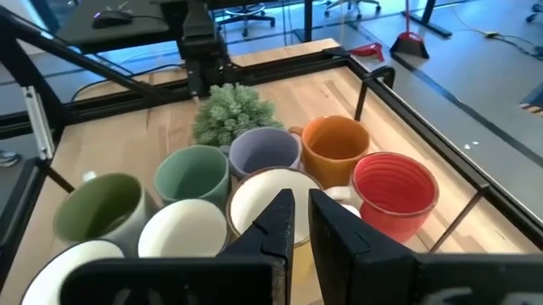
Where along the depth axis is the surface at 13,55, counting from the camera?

0.525 m

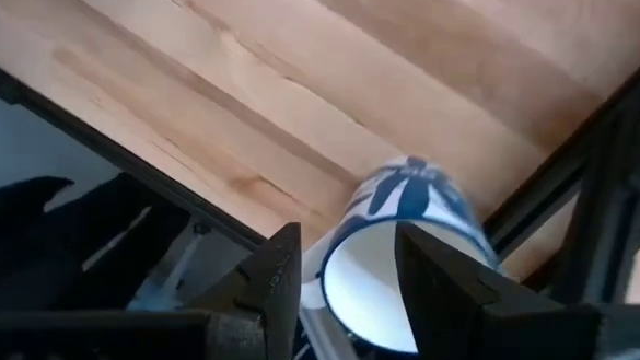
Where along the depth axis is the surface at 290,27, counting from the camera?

0.236 m

